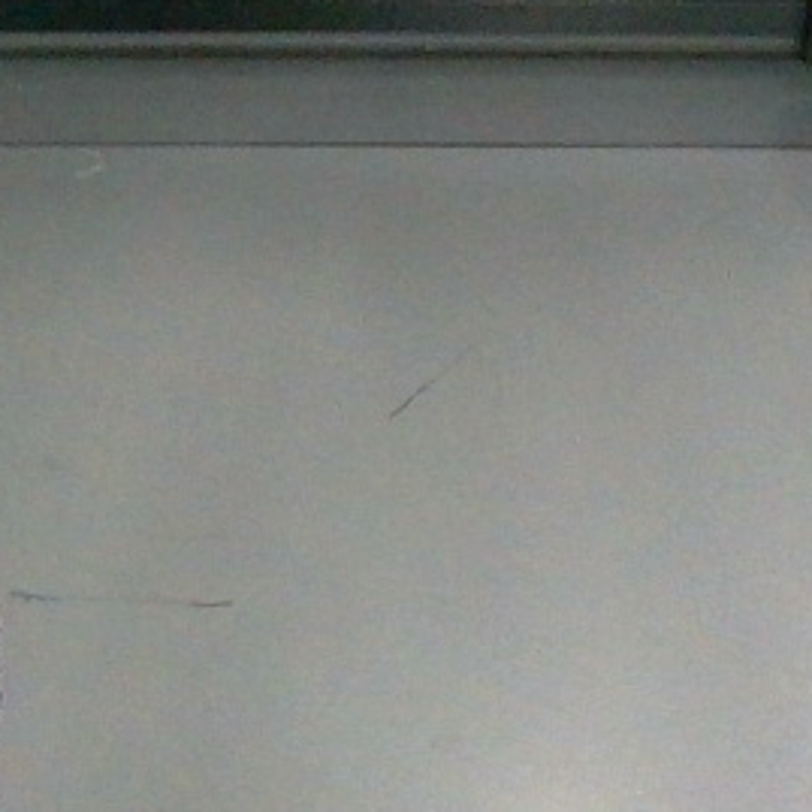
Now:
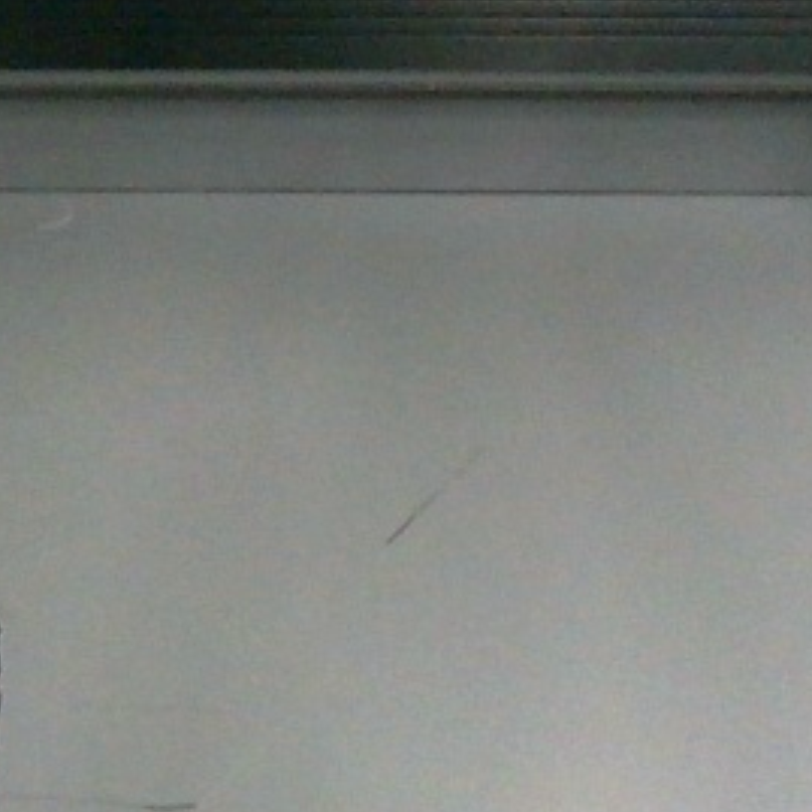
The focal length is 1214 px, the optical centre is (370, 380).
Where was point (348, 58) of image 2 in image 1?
[355, 22]
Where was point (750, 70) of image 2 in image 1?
[716, 32]
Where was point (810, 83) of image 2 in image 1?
[769, 44]
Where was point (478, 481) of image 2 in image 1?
[472, 375]
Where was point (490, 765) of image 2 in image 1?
[482, 581]
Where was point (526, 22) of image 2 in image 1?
out of view
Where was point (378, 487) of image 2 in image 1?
[385, 379]
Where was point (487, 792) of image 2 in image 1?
[479, 599]
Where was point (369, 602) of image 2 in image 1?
[379, 465]
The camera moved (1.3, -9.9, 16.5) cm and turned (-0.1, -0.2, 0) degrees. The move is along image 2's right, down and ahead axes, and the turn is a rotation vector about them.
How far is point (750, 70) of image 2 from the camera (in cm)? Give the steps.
In image 1: (716, 32)
Lens distortion: small
Corrected for the turn = (716, 32) rotated by (0.1, 0.2, 0) degrees = (721, 29)
Disparity in y = 29 - 70 = -41 px
Pixels from centre = 29 - 380 = -351 px
Depth = (focal length * move down - pixels from centre * move ahead) / disparity = (1214 * (-9.9) - (-351) * 16.5) / (-41) = (-12018.6 - (-5791.5)) / (-41) = -6227.1 / (-41) = 151.9 cm
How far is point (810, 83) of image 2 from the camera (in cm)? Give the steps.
In image 1: (769, 44)
Lens distortion: small
Corrected for the turn = (769, 44) rotated by (0.1, 0.2, 0) degrees = (774, 41)
Disparity in y = 41 - 83 = -42 px
Pixels from centre = 41 - 380 = -339 px
Depth = (focal length * move down - pixels from centre * move ahead) / disparity = (1214 * (-9.9) - (-339) * 16.5) / (-42) = (-12018.6 - (-5593.5)) / (-42) = -6425.1 / (-42) = 153.0 cm
